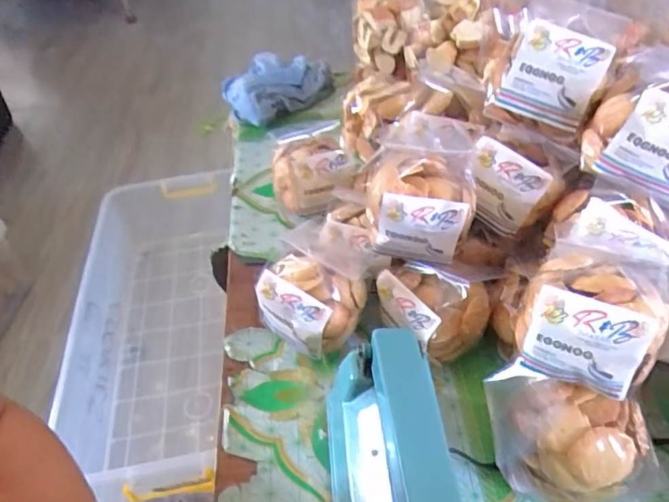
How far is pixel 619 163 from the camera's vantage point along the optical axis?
0.420 meters

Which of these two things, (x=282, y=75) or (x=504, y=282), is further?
(x=282, y=75)

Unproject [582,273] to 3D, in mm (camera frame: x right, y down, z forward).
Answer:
(179, 16, 388)

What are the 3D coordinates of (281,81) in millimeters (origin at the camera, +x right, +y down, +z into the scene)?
(-82, -260, 826)

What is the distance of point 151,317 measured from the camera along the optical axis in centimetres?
136.0

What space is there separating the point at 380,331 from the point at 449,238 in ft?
0.387

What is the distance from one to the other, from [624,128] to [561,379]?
193 millimetres

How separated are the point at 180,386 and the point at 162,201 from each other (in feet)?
1.888

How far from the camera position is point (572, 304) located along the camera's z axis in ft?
1.161

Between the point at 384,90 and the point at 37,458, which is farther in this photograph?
the point at 384,90

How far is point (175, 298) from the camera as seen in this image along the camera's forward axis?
4.646 feet

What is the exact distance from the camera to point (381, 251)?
19.19 inches

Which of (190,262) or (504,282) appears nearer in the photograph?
(504,282)

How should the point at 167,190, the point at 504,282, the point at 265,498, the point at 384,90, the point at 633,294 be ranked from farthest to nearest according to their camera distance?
the point at 167,190
the point at 384,90
the point at 504,282
the point at 265,498
the point at 633,294

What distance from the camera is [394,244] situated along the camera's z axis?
47.3 cm

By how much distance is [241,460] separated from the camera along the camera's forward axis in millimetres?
433

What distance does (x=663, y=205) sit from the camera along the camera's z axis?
430 millimetres

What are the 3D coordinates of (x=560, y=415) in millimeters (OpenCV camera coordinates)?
(158, 115, 376)

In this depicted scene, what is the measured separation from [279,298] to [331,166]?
212mm

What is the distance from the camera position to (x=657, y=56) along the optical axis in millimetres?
419

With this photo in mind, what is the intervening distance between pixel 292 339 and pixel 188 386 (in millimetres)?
806

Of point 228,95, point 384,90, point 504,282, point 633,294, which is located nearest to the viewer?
point 633,294

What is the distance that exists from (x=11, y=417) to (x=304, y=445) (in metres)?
0.216
